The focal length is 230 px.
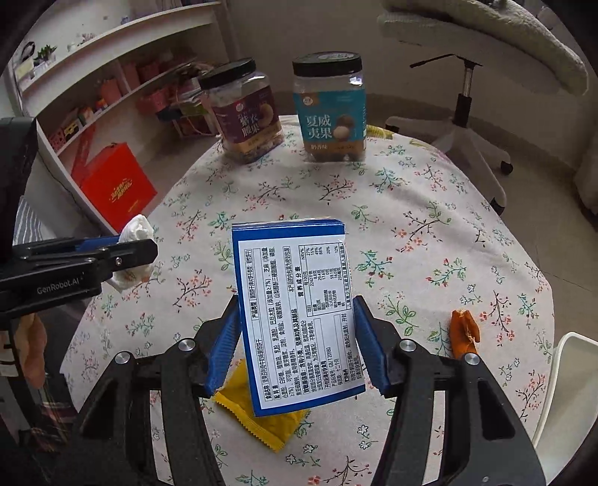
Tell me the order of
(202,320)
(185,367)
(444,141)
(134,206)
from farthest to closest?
1. (134,206)
2. (444,141)
3. (202,320)
4. (185,367)

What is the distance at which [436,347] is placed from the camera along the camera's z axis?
165 mm

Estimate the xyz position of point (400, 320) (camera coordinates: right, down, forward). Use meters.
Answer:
(0.093, 0.070, 0.188)

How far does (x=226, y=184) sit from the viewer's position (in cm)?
34.1

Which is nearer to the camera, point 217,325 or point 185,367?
point 185,367

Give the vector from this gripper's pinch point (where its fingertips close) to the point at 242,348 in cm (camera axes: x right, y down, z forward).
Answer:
(-5.4, 6.1, 6.6)

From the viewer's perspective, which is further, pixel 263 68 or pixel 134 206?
pixel 263 68

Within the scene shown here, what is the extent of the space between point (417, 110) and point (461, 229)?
101.2cm

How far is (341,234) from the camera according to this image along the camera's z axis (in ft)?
0.378

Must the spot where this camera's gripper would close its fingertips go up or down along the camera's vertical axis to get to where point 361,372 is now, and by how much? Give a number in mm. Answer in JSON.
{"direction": "down", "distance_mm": 27}

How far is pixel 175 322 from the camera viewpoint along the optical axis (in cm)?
21.8

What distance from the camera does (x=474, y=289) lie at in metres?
0.187

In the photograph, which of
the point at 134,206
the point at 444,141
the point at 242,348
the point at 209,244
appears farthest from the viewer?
the point at 134,206

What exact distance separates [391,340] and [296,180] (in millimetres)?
271

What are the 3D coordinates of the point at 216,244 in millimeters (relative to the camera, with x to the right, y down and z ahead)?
(-102, 0, 273)

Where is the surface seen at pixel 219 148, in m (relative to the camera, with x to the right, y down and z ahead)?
(-0.160, -0.194, 0.420)

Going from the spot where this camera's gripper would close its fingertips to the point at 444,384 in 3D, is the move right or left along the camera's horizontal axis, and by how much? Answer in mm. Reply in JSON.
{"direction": "right", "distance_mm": 52}

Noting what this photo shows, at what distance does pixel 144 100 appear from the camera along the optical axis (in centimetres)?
84.0

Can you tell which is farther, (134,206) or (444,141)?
(134,206)

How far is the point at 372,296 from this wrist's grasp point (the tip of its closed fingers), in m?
0.104

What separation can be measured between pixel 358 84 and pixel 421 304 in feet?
0.858

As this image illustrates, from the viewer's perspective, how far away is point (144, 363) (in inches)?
2.51

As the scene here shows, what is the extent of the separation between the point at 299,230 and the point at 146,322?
0.237 m

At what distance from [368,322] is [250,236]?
6.5 cm

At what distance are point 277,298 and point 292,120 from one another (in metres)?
0.411

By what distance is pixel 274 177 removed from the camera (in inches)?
12.90

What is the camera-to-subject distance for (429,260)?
0.217 meters
